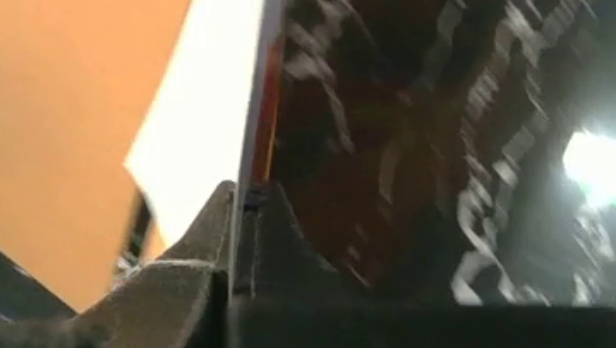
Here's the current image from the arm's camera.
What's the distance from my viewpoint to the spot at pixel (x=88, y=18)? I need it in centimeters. about 43.4 centimeters
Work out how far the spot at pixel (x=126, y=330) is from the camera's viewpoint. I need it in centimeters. about 7.5 centimeters
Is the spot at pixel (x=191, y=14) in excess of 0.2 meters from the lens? yes
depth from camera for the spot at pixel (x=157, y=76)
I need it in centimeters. about 42.1 centimeters
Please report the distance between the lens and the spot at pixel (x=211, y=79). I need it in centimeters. about 40.1 centimeters
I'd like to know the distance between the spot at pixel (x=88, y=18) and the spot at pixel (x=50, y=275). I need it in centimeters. about 18.6 centimeters
